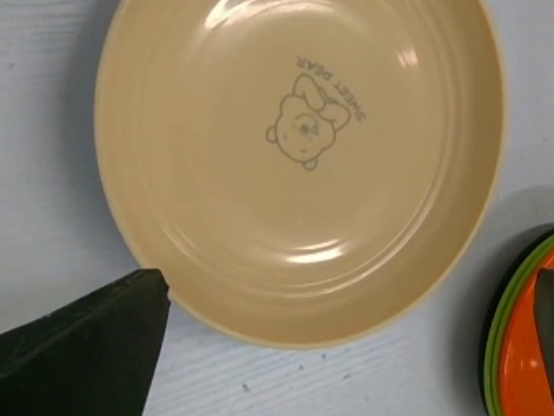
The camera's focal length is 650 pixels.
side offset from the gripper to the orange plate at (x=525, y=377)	Right by 0.098 m.
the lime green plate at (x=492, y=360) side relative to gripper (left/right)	Right.
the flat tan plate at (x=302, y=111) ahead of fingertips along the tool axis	0.141 m.
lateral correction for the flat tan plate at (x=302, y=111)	Left.
